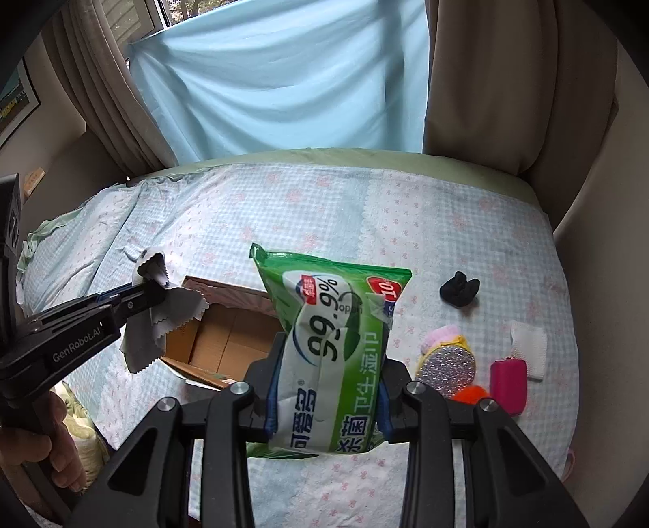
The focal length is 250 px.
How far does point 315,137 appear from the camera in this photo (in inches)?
36.25

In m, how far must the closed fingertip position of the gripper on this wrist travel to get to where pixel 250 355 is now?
0.363

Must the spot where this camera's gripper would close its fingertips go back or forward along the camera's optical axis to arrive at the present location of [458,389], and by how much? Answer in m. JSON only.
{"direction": "forward", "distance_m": 0.196}

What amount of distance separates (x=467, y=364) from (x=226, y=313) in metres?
0.465

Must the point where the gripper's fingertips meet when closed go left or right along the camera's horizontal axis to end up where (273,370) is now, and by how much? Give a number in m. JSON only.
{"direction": "left", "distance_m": 0.020}

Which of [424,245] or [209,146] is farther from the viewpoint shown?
[209,146]

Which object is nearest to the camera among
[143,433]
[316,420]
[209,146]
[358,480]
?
[143,433]

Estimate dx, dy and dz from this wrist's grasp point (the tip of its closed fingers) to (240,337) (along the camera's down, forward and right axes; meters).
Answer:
(0.084, 0.333, -0.165)

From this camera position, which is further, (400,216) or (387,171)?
(387,171)

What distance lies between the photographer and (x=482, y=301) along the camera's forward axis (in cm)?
42.1

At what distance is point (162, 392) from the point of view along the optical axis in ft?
1.395

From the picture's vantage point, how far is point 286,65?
652mm

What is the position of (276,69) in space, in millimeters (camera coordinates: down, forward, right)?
(-765, 670, -177)

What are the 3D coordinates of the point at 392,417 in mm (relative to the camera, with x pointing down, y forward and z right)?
(45, 68, 22)

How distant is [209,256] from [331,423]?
23.57 inches

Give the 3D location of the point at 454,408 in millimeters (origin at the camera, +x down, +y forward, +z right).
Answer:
(45, 67, 45)

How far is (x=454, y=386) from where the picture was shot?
1.078 feet

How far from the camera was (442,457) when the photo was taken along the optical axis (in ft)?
0.150

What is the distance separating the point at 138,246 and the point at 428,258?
88.5cm

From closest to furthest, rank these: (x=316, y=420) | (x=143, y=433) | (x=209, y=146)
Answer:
1. (x=143, y=433)
2. (x=316, y=420)
3. (x=209, y=146)

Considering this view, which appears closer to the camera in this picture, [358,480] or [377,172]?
[358,480]

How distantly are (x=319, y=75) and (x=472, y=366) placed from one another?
96.6 centimetres

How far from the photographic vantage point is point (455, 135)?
22.86 inches

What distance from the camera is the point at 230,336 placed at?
46.6cm

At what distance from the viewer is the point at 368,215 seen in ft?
1.855

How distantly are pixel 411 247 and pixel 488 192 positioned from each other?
31.2 centimetres

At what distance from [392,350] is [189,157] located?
1330mm
